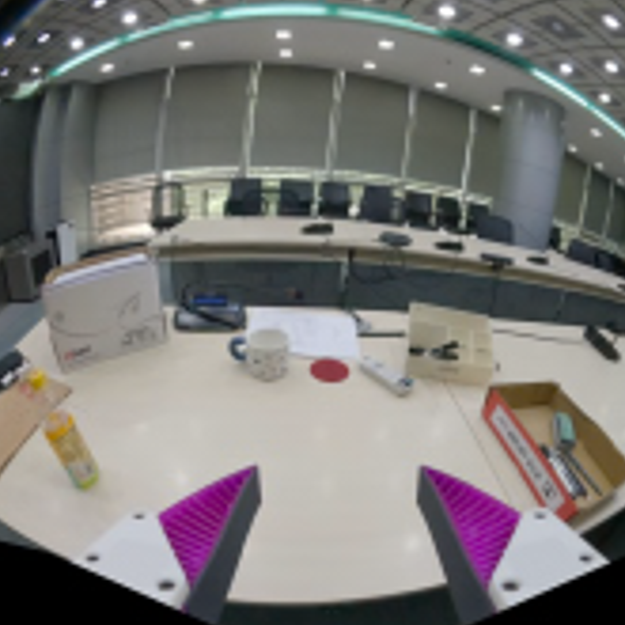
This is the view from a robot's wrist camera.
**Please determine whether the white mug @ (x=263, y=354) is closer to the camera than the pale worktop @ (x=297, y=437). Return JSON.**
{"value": false}

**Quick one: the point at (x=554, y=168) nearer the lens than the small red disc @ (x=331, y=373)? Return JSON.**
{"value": false}

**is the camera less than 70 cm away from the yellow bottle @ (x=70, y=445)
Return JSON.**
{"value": true}

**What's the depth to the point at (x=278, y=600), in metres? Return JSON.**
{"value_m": 0.284}

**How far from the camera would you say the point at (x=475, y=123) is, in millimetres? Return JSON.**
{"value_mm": 5122}

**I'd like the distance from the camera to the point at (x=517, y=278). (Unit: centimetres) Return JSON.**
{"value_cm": 206.9}

